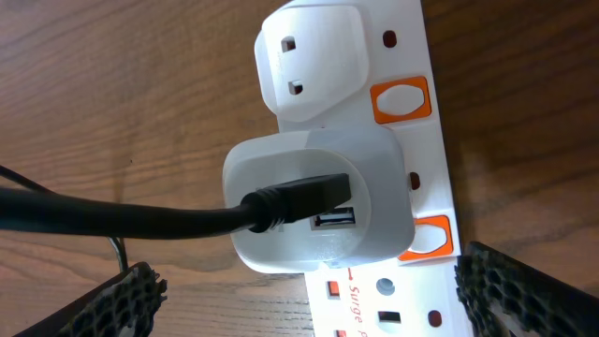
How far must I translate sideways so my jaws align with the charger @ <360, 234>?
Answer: 2.0 centimeters to the right.
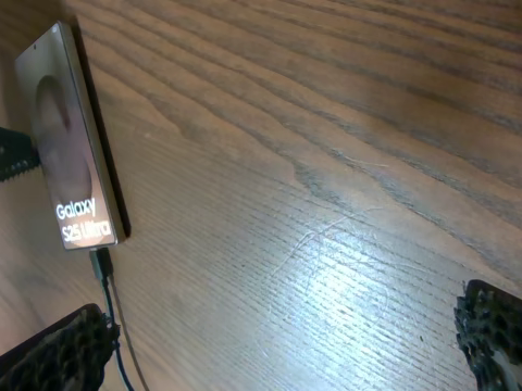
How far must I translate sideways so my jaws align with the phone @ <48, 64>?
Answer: 16.2 centimeters to the left.
